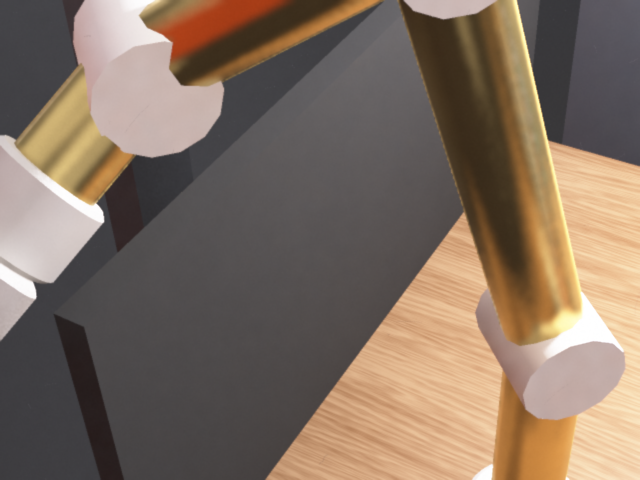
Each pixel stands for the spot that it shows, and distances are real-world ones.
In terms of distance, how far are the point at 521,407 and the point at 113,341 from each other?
0.24 meters

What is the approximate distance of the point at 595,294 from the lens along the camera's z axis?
36.84 inches

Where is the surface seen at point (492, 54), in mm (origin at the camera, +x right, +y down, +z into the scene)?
(73, -79, 458)

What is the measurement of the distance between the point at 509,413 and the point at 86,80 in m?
0.32

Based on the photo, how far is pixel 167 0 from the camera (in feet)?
1.61

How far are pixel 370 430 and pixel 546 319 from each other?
286 mm

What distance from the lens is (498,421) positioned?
2.226 ft

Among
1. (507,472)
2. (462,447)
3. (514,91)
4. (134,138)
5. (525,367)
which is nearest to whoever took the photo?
(514,91)

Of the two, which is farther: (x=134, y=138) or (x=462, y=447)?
(x=462, y=447)

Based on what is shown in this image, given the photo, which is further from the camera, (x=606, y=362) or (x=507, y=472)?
(x=507, y=472)

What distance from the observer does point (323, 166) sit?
2.370ft

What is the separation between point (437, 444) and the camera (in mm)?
820

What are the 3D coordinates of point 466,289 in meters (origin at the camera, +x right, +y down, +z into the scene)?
(0.128, 0.043, 0.947)

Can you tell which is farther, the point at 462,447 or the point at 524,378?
the point at 462,447

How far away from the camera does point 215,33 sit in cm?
47.5

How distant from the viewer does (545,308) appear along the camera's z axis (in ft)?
1.88

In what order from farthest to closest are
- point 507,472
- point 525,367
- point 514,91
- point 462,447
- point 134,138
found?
point 462,447 → point 507,472 → point 525,367 → point 134,138 → point 514,91

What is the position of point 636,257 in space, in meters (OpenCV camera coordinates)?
(0.284, 0.016, 0.969)

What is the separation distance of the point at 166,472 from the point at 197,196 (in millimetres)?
176

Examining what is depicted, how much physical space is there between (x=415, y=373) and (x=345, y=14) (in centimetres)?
46.9

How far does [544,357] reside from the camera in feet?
1.92

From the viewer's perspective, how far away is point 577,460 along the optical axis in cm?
80.4

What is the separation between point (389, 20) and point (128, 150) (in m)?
0.30
